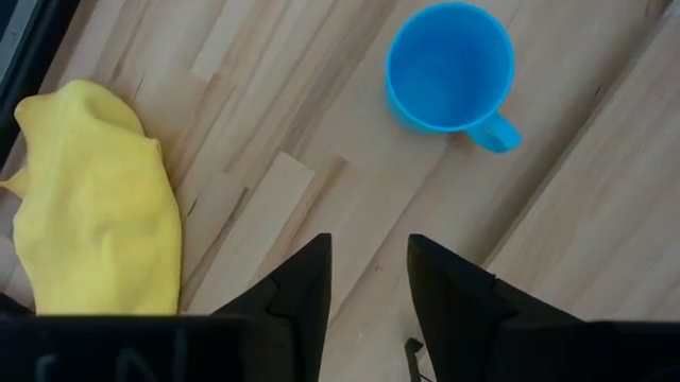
the yellow cloth @ (98, 231) lateral offset from jaws: 25 centimetres left.
the blue mug @ (449, 67) lateral offset from jaws: 9 centimetres right.
the handle @ (494, 134) lateral offset from jaws: 10 centimetres right.
vertical error from the gripper's centerline to the handle @ (494, 134), wrist view: 1 centimetre up.
forward gap from the fingertips along the gripper's pointing direction to the yellow cloth @ (98, 231): 21 centimetres.
fingertip plane to the blue mug @ (449, 67): 24 centimetres.
